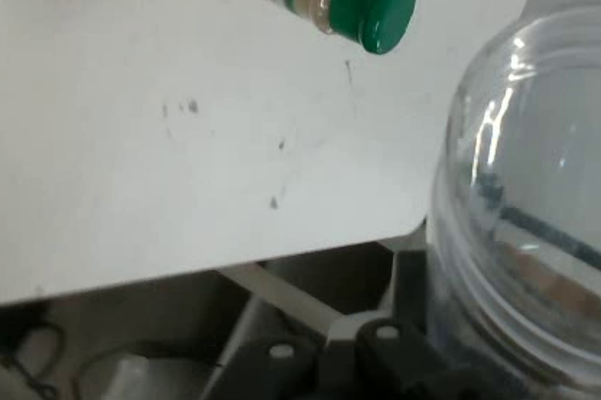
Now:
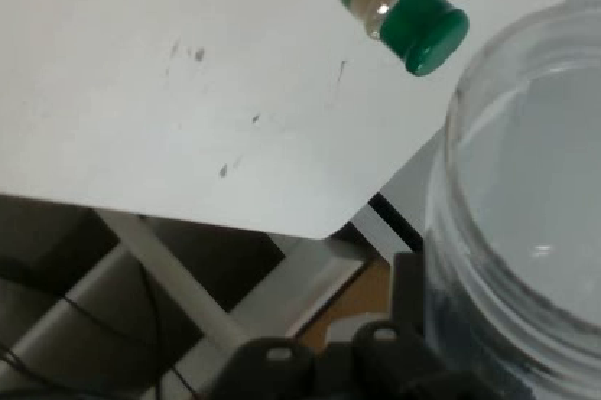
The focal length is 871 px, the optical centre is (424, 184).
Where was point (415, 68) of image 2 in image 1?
[374, 47]
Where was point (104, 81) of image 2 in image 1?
[109, 162]
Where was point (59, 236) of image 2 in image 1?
[204, 305]
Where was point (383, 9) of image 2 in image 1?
[324, 1]
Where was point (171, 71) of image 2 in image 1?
[171, 131]
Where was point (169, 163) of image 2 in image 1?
[214, 214]
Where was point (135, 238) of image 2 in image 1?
[263, 287]
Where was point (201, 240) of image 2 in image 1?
[328, 267]
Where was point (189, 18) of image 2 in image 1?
[164, 76]
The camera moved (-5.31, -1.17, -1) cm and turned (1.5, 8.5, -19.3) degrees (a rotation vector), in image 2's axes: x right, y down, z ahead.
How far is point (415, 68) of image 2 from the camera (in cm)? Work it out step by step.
Same point in image 1: (374, 47)
Lens distortion: small
With the camera's turn undone = (374, 47) rotated by (-1.5, -8.5, 19.3) degrees = (291, 37)
Shift in x = 291 - 415 = -124 px
Pixels from centre = 291 - 424 = -133 px
Depth = (focal length * move right - pixels from centre * move ahead) / shift = (871 * (-5.31) - (-133) * (-1)) / (-124) = (-4625.01 - 133) / (-124) = -4758.01 / (-124) = 38.4 cm
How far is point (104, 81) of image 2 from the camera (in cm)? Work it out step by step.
Same point in image 1: (109, 162)
Lens distortion: small
With the camera's turn undone = (109, 162) rotated by (-1.5, -8.5, 19.3) degrees = (-20, 52)
Shift in x = -20 - 104 = -124 px
Pixels from centre = -20 - 424 = -444 px
Depth = (focal length * move right - pixels from centre * move ahead) / shift = (871 * (-5.31) - (-444) * (-1)) / (-124) = (-4625.01 - 444) / (-124) = -5069.01 / (-124) = 40.9 cm
